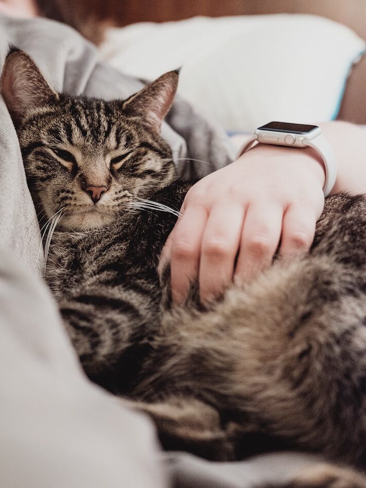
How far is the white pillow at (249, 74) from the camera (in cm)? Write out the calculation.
Edge pixels: (101, 56), (364, 46)
Real span ≈ 24.2 cm
Apparent span = √((364 - 101)² + (56 - 46)²) = 263 px
Focal length ≈ 690 px
Distance = focal length · real span / apparent span = 690 · 24.2 / 263 = 63.5 cm
